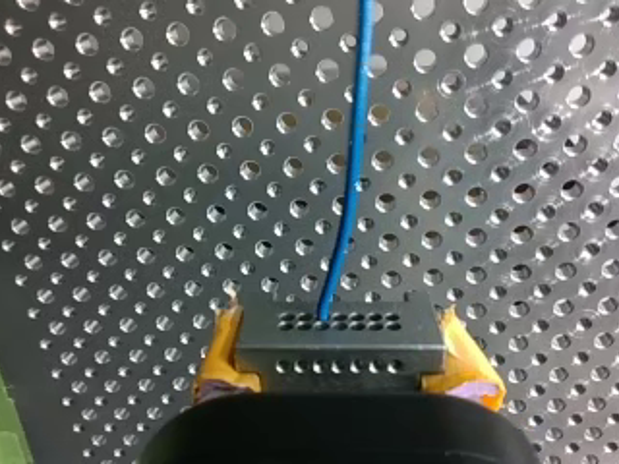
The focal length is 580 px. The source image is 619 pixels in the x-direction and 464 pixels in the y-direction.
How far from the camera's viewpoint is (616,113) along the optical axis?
235mm

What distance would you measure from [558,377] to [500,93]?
152 mm

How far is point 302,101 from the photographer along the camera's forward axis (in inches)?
9.92

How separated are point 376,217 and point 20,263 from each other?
18.4 cm

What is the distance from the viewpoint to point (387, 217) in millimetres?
267

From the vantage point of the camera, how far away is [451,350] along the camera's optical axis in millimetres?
118

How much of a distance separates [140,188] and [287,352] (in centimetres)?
18.7

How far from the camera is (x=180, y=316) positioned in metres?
0.306

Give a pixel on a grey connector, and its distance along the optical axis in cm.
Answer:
(339, 335), 11.4 cm

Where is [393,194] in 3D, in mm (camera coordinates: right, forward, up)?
(38, 263, 17)

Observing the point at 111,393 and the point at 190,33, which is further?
the point at 111,393

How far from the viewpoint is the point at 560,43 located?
22.7 cm

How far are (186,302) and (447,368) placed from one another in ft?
0.684

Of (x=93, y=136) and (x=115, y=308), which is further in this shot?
(x=115, y=308)

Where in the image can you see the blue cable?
(351, 174)

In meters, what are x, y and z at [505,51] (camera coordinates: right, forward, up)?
(0.078, 0.231, 0.072)

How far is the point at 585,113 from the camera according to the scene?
237mm

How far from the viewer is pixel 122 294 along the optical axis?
0.307 metres

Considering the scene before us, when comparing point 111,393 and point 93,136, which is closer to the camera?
point 93,136
